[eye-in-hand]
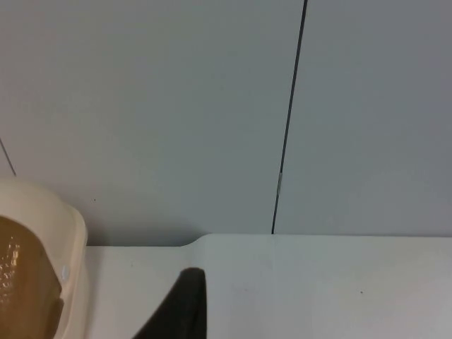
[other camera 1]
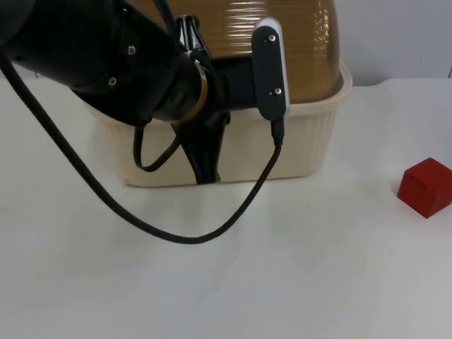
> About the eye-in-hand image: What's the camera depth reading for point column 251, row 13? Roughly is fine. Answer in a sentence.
In camera coordinates, point column 251, row 13 has a depth of 458 millimeters.
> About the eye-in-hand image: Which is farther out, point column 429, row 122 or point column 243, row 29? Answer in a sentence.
Out of point column 429, row 122 and point column 243, row 29, the one further from the camera is point column 429, row 122.
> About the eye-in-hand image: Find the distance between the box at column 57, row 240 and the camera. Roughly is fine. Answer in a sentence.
The distance between the lens and the box at column 57, row 240 is 494 millimeters.
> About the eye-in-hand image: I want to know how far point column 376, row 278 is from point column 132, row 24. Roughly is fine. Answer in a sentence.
The segment joining point column 376, row 278 and point column 132, row 24 has a length of 517 millimeters.
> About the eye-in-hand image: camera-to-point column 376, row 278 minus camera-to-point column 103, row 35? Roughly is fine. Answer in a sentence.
Point column 376, row 278 is farther from the camera than point column 103, row 35 by 207 millimeters.
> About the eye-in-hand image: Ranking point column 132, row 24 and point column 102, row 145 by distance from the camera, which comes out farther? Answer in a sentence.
Comparing point column 132, row 24 with point column 102, row 145, the object at greater depth is point column 102, row 145.
